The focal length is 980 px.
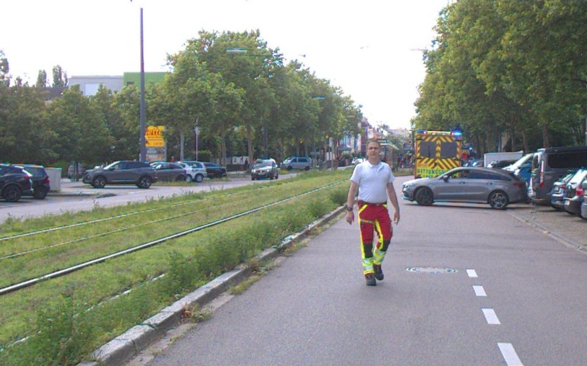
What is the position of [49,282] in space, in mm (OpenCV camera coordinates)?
(-2986, 1166, 12344)

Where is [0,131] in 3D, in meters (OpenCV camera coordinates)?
(-16.96, -2.87, 58.56)

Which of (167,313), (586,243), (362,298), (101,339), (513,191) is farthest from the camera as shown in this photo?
(513,191)

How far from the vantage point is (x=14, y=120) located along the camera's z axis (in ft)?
193

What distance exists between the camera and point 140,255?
15951 mm

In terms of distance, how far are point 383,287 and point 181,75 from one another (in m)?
65.7

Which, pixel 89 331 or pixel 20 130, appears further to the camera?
pixel 20 130

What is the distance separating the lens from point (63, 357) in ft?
23.4

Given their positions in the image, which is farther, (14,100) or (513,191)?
(14,100)

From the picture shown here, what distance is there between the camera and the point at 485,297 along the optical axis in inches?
433

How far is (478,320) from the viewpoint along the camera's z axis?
378 inches

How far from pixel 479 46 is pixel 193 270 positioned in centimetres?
2881

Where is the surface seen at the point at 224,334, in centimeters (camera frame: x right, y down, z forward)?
(-59, 125, 855)

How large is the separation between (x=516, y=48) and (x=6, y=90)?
118 feet

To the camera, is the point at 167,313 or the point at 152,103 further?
the point at 152,103

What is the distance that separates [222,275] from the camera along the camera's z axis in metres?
12.0

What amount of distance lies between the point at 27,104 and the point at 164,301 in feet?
179

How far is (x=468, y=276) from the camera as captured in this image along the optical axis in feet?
42.9

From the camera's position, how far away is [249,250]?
13.9 m

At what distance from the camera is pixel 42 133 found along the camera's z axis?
6166cm

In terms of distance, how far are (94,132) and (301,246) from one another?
5906 cm

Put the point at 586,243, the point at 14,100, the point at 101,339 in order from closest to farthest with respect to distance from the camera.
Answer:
the point at 101,339 < the point at 586,243 < the point at 14,100

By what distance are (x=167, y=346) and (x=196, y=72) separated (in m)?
70.3
